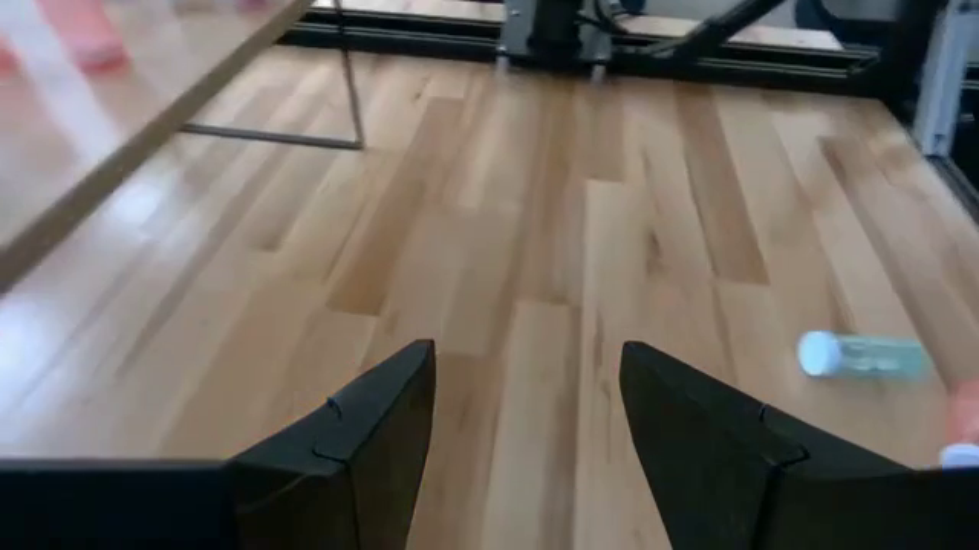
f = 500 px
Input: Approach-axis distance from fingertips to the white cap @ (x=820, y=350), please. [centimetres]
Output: About 16.6 cm, forward only.
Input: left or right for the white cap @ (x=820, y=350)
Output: Right, I think.
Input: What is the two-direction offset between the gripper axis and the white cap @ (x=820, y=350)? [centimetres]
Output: It's 18.5 cm right and 8.5 cm down in the gripper's frame.
